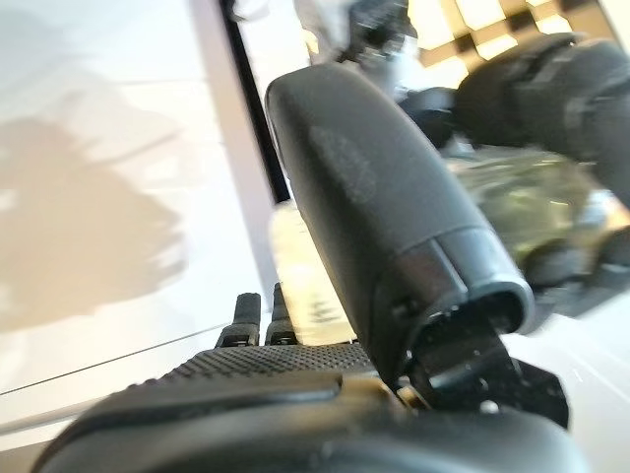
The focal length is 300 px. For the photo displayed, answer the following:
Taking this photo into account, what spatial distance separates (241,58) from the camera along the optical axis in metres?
0.335

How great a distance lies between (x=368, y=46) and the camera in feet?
0.539

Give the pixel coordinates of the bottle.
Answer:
(517,197)

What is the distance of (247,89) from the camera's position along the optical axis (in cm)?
33.4

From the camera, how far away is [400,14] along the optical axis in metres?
0.159

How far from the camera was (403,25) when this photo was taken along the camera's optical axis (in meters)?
0.161

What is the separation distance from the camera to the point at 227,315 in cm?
35.1

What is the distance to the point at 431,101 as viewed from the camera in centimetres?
16.8

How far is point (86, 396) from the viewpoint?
0.419 m

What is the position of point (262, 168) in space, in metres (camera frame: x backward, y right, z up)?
(-0.332, -0.054, 0.070)
